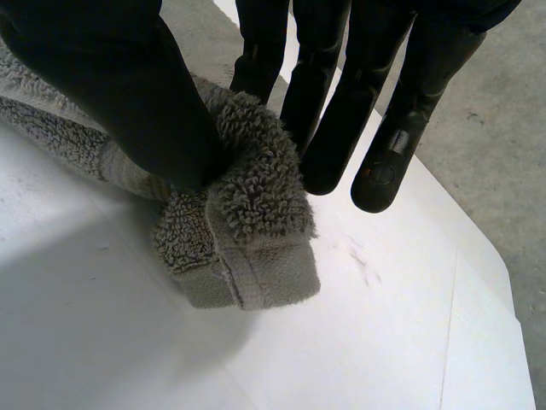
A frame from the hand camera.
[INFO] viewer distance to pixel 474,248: 51 cm
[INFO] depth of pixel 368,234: 32 cm
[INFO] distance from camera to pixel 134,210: 18 cm
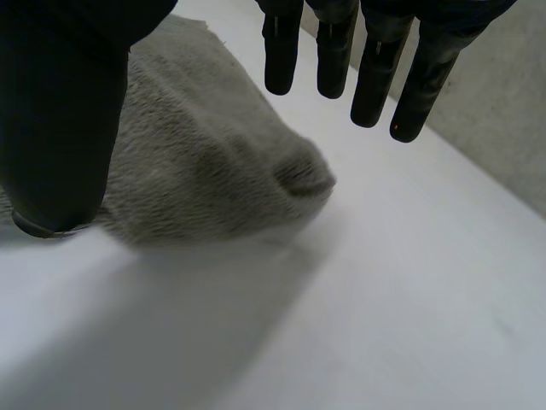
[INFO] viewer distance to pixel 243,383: 17 cm
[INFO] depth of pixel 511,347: 28 cm
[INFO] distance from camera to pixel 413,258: 30 cm
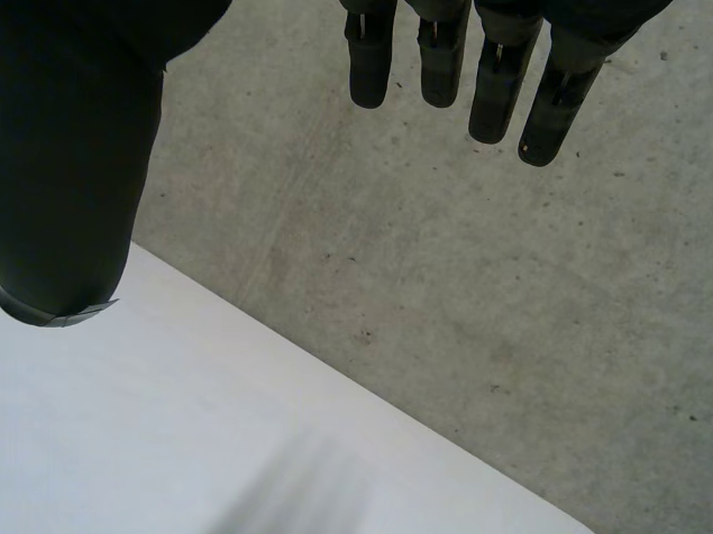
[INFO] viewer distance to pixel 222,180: 72 cm
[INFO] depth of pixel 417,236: 65 cm
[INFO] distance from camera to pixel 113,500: 32 cm
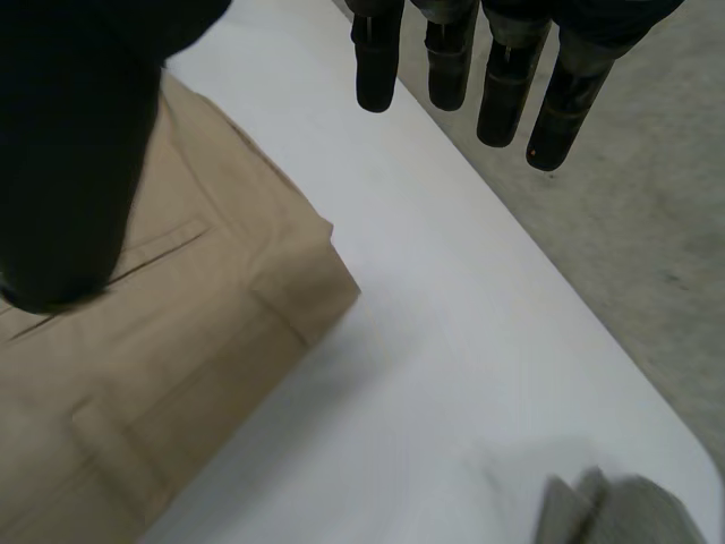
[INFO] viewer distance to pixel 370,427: 31 cm
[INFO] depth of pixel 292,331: 32 cm
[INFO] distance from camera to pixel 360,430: 30 cm
